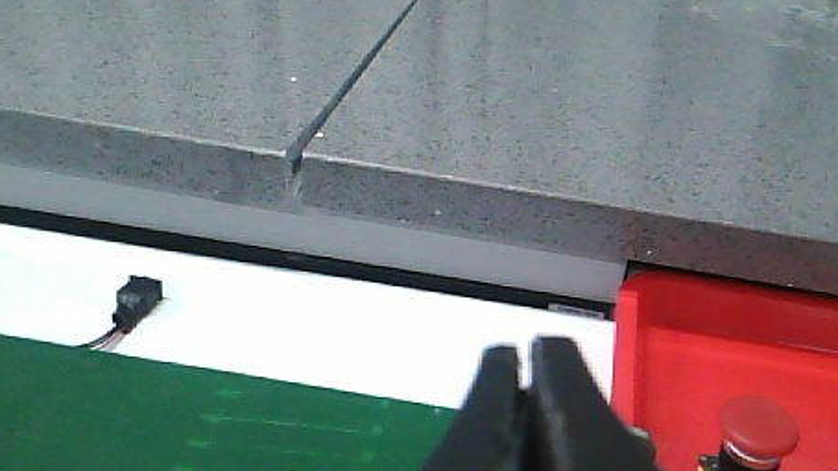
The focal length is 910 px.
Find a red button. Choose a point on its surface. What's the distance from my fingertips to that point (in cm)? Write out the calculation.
Where the fingertips would meet: at (545, 413), depth ≈ 11.7 cm
Red button: at (759, 429), depth ≈ 42.9 cm
Forward = object depth − fingertip depth = 42.9 − 11.7 = 31.2 cm
Right of the fingertips ≈ 10.8 cm
Down from the fingertips ≈ 9.3 cm
Total distance = √(forward² + right² + down²) = √(31.2² + 10.8² + 9.3²) = 34.3 cm
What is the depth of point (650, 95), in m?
0.741
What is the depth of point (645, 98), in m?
0.731
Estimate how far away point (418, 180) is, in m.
0.578
